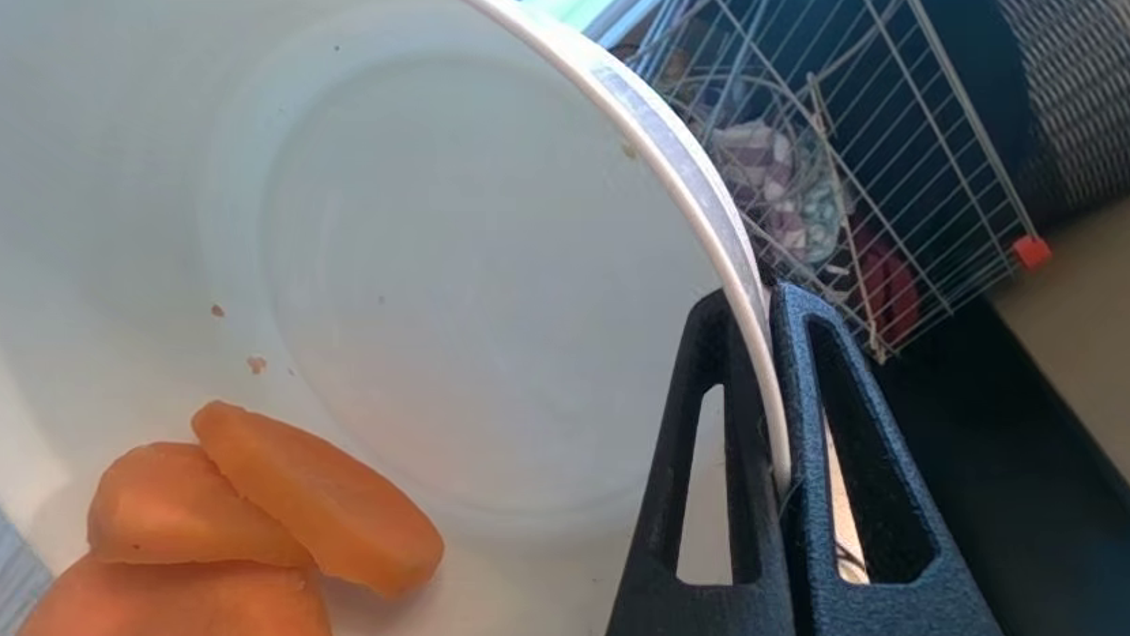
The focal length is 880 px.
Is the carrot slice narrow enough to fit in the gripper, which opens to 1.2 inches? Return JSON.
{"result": true}
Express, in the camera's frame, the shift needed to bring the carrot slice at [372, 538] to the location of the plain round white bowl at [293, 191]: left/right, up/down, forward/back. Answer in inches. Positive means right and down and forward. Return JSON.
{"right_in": -0.5, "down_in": -2.5, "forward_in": -0.2}
